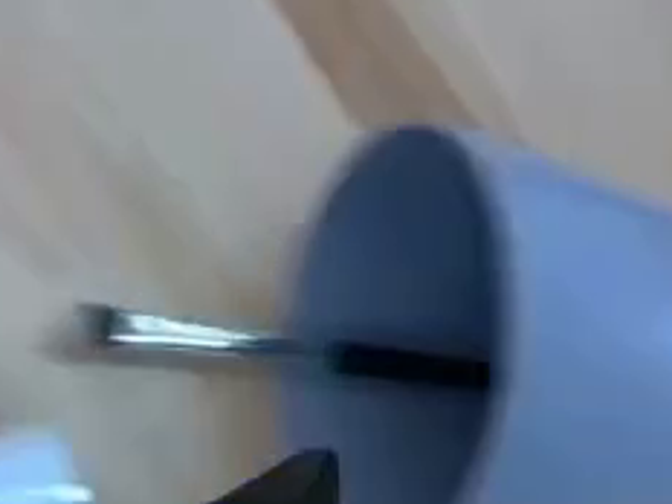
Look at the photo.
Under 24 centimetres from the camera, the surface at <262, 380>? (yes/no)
Yes
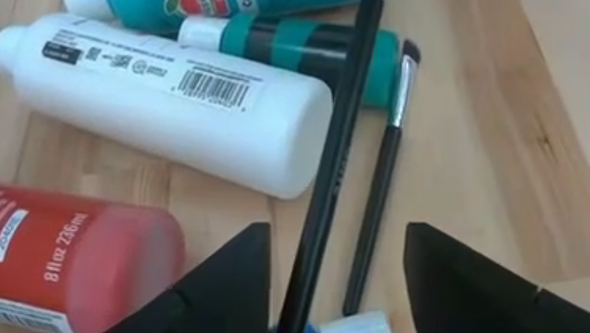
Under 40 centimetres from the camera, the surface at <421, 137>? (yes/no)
Yes
